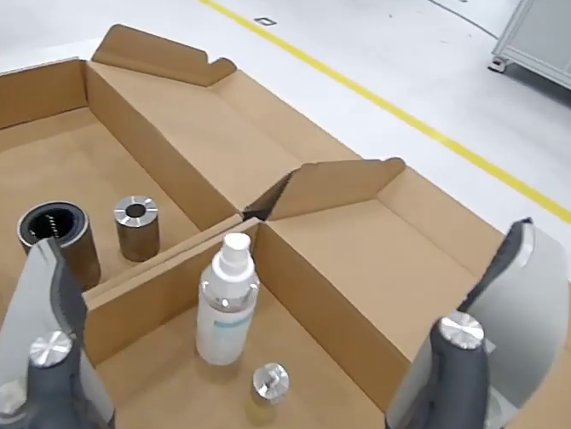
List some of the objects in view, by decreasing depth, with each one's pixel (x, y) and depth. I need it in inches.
1. small metal cylinder: [135, 217], 15.0 in
2. small metal cylinder: [66, 223], 13.1 in
3. small metal cylinder: [270, 386], 11.4 in
4. clear spray bottle: [228, 289], 10.3 in

